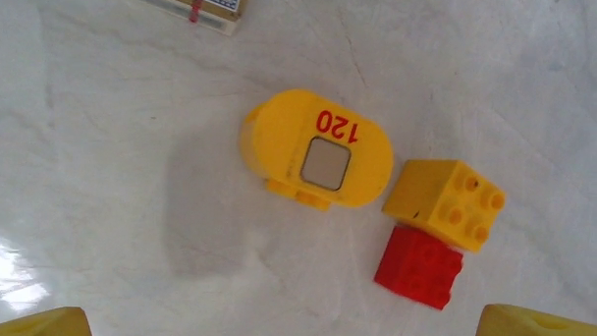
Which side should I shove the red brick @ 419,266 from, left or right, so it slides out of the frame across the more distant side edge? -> right
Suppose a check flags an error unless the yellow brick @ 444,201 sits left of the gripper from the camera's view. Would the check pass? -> no
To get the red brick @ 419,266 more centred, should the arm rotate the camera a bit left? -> no
